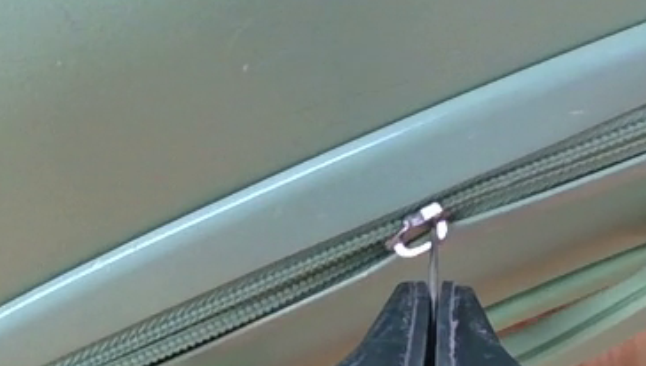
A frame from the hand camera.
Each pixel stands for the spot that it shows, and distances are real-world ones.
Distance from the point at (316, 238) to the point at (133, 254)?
3.1 centimeters
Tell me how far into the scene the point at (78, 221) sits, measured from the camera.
12.8 centimeters
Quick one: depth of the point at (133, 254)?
13.3 centimeters
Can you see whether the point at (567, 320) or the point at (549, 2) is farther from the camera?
The point at (567, 320)
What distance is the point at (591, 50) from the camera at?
12.4 centimeters
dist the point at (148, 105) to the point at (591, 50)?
7.2 centimeters
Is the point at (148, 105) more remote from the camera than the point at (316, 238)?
No
